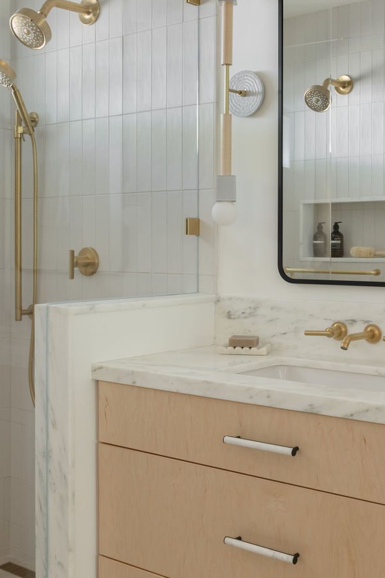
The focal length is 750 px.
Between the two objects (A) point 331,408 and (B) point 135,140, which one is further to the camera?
(B) point 135,140

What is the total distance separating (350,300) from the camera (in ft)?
6.97

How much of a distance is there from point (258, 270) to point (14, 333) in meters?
0.81

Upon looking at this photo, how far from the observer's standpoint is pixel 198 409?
5.71 ft

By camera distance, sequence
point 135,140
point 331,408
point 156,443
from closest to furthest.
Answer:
point 331,408 → point 156,443 → point 135,140

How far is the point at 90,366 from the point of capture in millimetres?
1930

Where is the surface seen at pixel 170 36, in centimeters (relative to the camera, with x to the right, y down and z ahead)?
(-7, -78, 228)

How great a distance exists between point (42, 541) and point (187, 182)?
3.65 feet

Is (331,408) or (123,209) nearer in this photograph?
(331,408)

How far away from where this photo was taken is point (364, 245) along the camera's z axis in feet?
6.84

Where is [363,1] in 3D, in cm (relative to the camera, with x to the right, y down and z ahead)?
(47, -79, 202)

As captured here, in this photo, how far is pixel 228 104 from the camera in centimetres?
232

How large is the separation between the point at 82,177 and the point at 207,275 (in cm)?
61

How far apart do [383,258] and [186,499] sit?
82 cm

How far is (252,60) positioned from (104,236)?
2.52ft

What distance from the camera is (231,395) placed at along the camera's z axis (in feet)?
5.48

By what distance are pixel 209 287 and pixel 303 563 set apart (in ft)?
3.43

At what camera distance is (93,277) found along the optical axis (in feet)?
6.63

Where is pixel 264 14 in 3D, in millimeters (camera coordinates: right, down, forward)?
(225, -856, 2297)

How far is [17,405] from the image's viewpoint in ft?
6.22

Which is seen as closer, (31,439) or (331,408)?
(331,408)

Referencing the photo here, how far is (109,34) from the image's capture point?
2053mm

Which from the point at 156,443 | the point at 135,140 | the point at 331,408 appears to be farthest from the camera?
the point at 135,140
